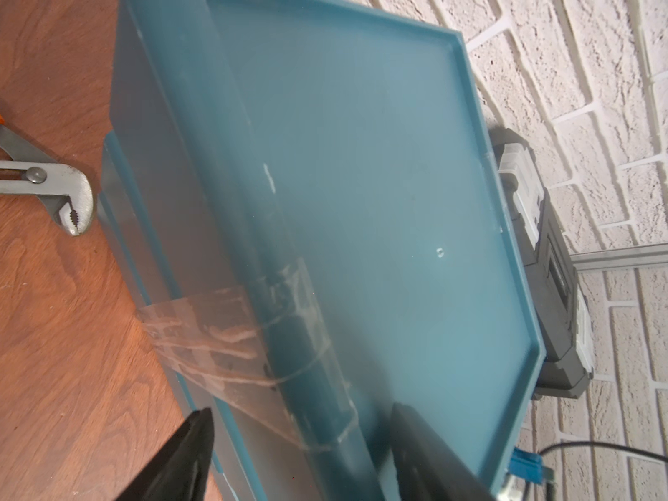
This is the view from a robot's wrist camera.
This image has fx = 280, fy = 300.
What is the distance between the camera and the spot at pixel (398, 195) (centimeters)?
12.4
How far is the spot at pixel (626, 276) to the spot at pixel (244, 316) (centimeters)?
95.8
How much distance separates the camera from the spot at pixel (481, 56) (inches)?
16.2
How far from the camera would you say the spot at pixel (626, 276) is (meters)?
0.726
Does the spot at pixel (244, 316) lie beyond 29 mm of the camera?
yep
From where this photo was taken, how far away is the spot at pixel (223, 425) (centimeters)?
11.8
